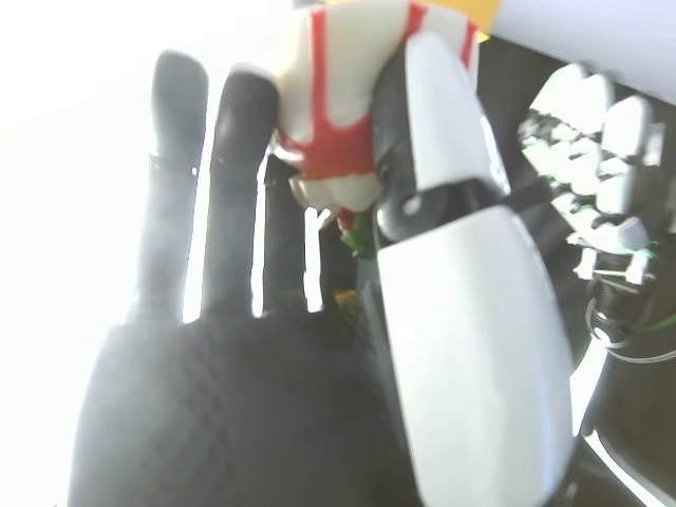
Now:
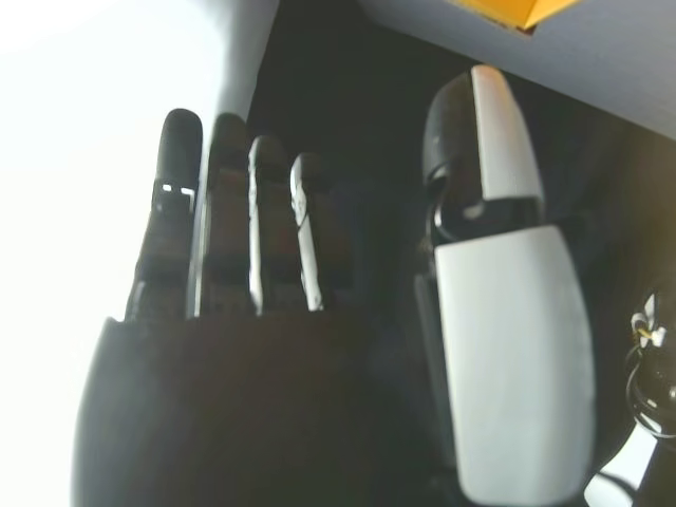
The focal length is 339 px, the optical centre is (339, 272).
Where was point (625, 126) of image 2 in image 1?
[626, 87]
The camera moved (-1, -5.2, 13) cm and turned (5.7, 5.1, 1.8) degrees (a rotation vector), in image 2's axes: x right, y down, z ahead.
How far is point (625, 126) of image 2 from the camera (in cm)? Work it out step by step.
In image 1: (626, 87)
Lens distortion: too large to triangulate
Depth ≈ 52.0 cm
